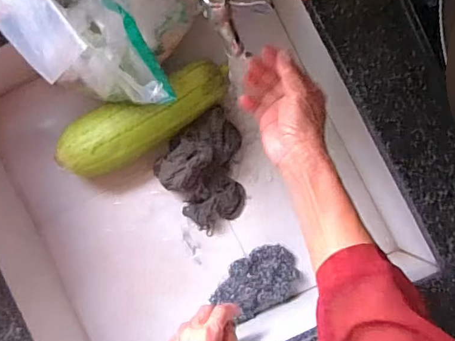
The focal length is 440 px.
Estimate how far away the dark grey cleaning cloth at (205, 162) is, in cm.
62.8
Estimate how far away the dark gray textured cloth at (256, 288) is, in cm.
63.6
